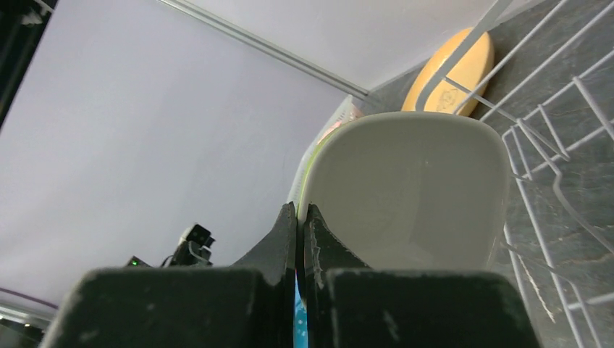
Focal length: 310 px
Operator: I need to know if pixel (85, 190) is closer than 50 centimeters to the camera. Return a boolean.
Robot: false
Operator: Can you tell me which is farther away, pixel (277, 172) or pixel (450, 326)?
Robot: pixel (277, 172)
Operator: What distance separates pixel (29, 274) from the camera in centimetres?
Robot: 90.5
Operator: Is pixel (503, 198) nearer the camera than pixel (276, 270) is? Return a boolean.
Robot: false
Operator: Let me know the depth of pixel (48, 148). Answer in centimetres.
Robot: 89.7
